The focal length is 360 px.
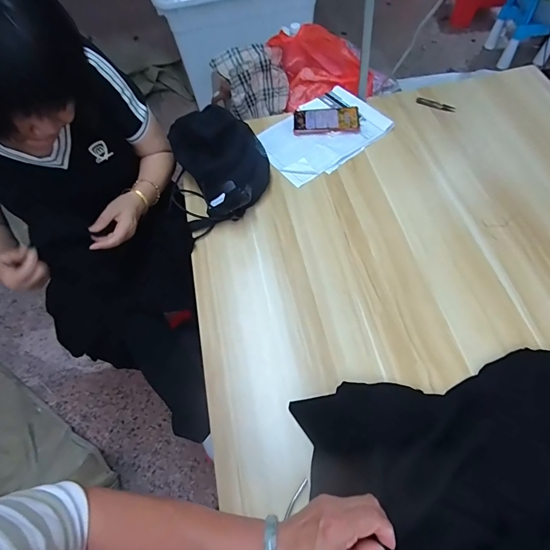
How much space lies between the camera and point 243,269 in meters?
0.752

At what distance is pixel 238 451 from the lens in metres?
0.589

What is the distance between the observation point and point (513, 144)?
34.19 inches

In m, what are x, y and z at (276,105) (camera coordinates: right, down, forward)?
(0.006, -0.484, 1.034)

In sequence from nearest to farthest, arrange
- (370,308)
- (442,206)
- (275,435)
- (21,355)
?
(275,435) → (370,308) → (442,206) → (21,355)

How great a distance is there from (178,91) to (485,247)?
6.986ft

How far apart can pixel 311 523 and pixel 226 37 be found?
1.931 m

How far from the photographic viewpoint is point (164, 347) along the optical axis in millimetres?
903

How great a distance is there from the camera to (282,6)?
1639mm

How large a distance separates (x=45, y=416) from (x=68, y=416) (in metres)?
0.089

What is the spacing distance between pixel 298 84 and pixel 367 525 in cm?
104.5

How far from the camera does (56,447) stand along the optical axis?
1292 millimetres

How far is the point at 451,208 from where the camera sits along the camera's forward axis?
2.599 ft

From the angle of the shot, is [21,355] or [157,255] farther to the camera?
[21,355]

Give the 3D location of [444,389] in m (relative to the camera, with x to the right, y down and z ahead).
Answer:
(0.283, 0.192, 0.602)

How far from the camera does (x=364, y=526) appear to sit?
33.2cm

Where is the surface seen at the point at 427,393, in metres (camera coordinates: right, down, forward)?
(0.249, 0.195, 0.591)

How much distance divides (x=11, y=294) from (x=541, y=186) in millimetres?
1994

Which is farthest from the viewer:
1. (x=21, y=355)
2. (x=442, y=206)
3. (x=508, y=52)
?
(x=508, y=52)

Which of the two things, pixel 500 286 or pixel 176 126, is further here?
pixel 176 126

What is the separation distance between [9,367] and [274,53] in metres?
1.561

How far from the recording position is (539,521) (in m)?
0.447

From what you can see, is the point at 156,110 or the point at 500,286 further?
the point at 156,110
